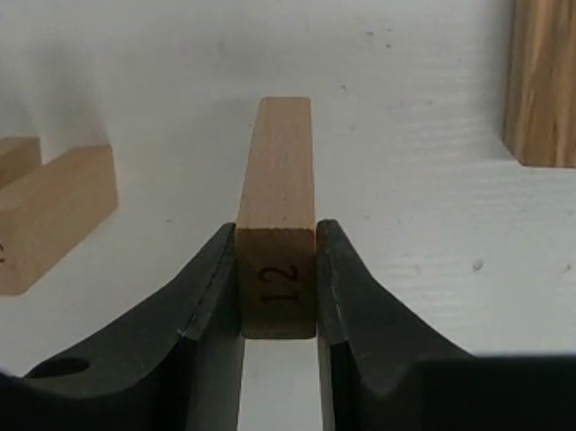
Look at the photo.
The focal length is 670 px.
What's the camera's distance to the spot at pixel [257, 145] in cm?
15.9

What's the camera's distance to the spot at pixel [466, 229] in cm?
24.5

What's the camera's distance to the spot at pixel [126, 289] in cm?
26.9

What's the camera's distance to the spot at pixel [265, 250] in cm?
12.3

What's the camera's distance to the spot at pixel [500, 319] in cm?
25.5

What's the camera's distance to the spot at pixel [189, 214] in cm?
25.5

